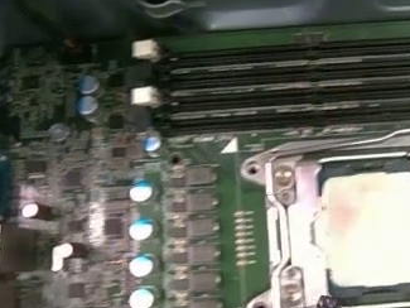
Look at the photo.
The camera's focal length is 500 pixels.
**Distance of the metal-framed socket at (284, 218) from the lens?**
Approx. 200 mm

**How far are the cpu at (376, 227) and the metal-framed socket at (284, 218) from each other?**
Approx. 37 mm

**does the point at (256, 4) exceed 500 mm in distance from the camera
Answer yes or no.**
No

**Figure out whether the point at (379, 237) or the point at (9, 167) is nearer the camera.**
The point at (379, 237)

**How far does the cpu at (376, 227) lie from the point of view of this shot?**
Approx. 191 mm

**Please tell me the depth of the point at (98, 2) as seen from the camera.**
Approx. 204 mm

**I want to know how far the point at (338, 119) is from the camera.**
Approx. 208 mm

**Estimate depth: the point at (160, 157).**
Approx. 218 mm

